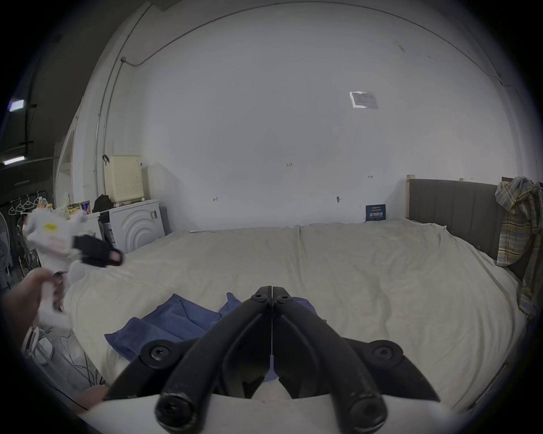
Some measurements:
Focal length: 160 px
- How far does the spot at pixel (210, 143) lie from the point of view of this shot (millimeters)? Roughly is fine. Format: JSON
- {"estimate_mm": 1215}
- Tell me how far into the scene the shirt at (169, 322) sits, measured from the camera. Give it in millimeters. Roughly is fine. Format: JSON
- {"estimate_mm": 312}
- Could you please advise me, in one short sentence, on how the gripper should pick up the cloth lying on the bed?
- Pinch a raised fold or edge gently and lift it slowly, taking care not to grab the bed cover beneath.
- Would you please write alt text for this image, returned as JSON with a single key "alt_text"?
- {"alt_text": "Fisheye view of a black gripper above a pale-covered bed with a crumpled blue cloth, in front of a plain white wall."}
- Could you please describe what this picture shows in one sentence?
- A wide-angle view over a black gripper shows a bed with a pale cover and a crumpled blue cloth on it, against a white wall, with a white front-loading machine on the left and a plaid cloth hanging over the headboard on the right.
